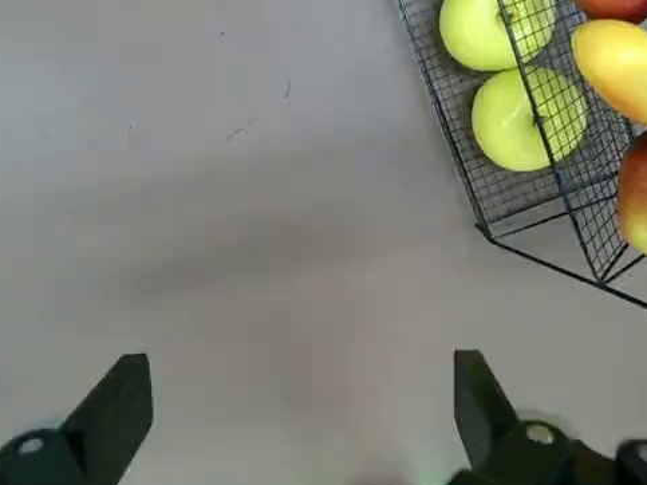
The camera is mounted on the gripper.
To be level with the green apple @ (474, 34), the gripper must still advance 14.1 in.
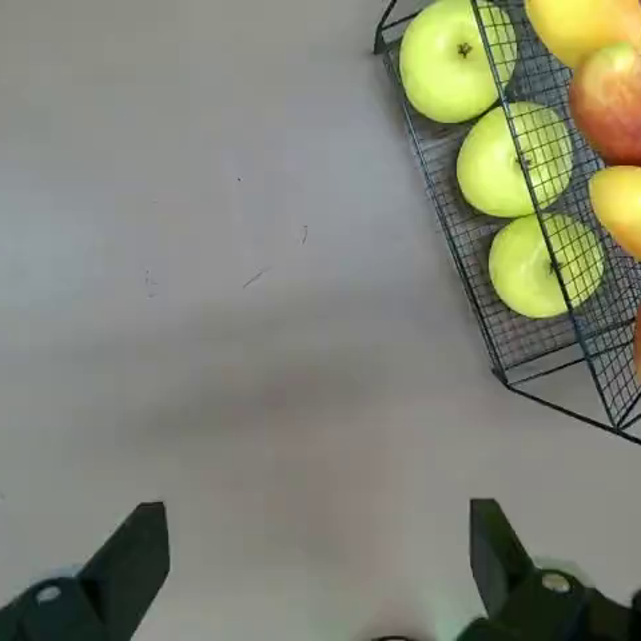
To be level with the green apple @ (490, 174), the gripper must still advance 14.0 in.
